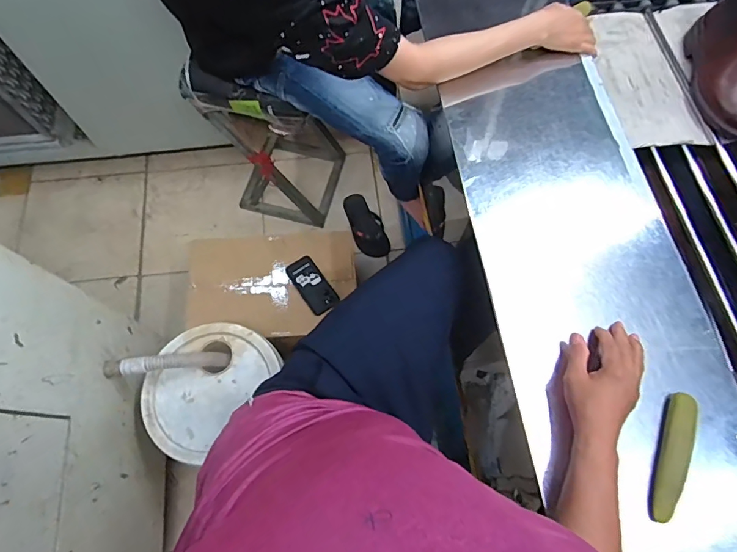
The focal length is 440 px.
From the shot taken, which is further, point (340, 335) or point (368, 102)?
point (368, 102)

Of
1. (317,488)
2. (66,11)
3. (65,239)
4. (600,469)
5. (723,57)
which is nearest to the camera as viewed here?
(317,488)

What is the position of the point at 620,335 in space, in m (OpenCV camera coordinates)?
(0.337, 0.080, 0.593)

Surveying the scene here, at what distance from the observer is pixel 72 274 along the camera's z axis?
1378 mm

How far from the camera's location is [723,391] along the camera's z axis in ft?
1.948

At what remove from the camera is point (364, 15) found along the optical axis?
651 millimetres

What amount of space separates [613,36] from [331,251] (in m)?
0.796

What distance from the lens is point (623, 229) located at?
675 millimetres

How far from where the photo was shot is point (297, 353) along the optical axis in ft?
2.057

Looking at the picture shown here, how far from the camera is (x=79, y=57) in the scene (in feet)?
3.862

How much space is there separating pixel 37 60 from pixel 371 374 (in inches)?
47.64

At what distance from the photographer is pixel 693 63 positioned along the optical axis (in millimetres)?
828

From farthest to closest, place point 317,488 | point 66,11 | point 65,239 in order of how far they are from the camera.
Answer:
point 65,239 → point 66,11 → point 317,488

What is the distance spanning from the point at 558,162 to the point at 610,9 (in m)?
0.492

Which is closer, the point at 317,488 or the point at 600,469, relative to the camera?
the point at 317,488

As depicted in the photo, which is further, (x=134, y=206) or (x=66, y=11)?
(x=134, y=206)

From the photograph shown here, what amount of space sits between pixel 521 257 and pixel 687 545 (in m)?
0.409

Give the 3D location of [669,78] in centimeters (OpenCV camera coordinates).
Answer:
(57.7, -37.9, 85.1)

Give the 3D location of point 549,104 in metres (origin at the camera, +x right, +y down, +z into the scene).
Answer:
(0.311, -0.296, 0.764)

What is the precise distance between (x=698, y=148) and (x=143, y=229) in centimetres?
148.3

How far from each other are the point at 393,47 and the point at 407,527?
678 mm

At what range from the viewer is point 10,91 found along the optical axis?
123.3cm

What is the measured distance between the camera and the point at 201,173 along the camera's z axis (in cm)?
153.8
